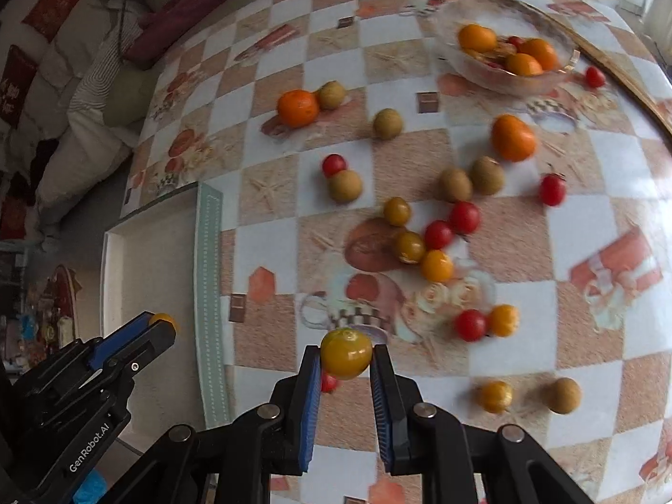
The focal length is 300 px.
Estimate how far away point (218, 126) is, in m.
0.290
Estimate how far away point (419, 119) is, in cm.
21.2
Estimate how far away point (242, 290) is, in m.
0.250
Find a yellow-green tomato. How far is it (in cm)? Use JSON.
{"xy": [345, 353], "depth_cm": 11.2}
